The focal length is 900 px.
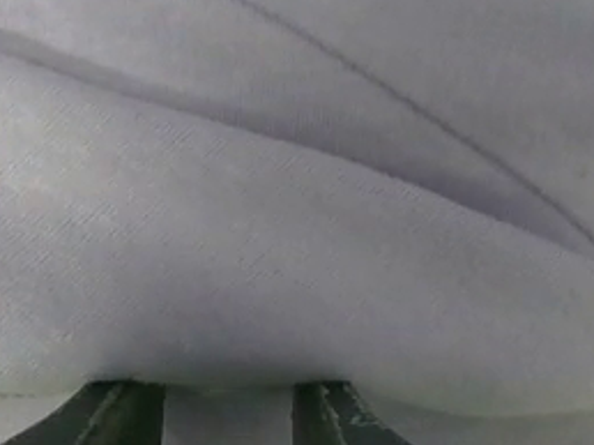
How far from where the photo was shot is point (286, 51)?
141mm

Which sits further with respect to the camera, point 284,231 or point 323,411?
point 284,231

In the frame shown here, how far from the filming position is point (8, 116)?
0.427ft

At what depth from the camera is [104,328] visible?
137 mm

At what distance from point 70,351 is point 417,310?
0.055 meters

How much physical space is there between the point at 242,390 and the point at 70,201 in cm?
4.4

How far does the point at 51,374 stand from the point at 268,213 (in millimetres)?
42

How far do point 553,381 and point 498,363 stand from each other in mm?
11

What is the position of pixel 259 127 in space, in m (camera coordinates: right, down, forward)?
(-0.006, -0.015, 0.143)

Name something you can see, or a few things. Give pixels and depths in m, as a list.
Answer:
- lavender cloth [219, 44]: 0.140 m

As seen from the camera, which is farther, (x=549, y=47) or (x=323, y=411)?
(x=549, y=47)

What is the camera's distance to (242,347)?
5.56 inches

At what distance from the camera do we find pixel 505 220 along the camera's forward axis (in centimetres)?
15.1

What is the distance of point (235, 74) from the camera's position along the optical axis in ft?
0.463

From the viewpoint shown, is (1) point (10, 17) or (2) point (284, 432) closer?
(1) point (10, 17)

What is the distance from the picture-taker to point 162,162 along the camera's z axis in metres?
0.134

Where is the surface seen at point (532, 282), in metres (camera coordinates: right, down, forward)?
(0.038, 0.010, 0.147)

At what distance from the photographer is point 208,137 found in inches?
5.35
